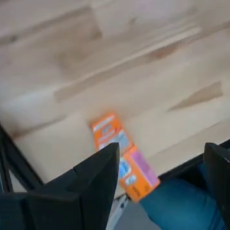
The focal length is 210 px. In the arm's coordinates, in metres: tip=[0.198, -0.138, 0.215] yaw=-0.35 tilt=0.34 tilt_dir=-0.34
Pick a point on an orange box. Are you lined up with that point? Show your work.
Orange box: at (124, 156)
Going straight down, the gripper lands at: (101, 80)
Offset right in the picture ≈ 0.002 m
Offset up in the picture ≈ -0.065 m
Picture right, in the arm's axes = (cos(yaw), sin(yaw)) = (cos(-0.35), sin(-0.35)) = (0.939, -0.343)
Picture up, in the arm's axes = (-sin(yaw), cos(yaw)) = (0.343, 0.939)
Move = offset right × picture right + offset up × picture up = 0.002 × (0.939, -0.343) + (-0.065) × (0.343, 0.939) = (-0.020, -0.062) m
New position = tip + move = (0.198, -0.138) + (-0.020, -0.062) = (0.178, -0.200) m
Length of the move = √((-0.020)² + (-0.062)²) = 0.065 m
Lined up (within 0.02 m)? 0.065 ≥ 0.02, so no
